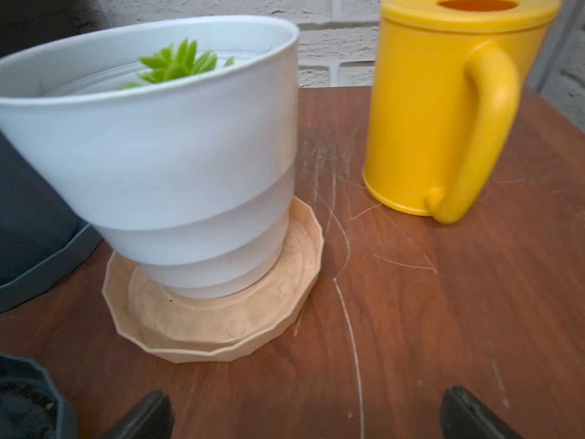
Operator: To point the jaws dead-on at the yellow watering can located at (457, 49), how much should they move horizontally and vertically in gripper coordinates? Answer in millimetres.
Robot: 75 millimetres right; 107 millimetres up
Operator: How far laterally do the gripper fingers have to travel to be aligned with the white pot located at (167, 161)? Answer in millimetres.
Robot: 47 millimetres left
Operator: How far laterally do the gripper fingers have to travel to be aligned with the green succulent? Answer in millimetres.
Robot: 60 millimetres left
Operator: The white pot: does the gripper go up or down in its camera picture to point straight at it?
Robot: up
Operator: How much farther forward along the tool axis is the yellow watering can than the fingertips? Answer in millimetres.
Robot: 108 millimetres
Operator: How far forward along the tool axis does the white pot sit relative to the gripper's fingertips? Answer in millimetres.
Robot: 32 millimetres
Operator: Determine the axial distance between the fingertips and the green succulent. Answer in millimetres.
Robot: 80 millimetres
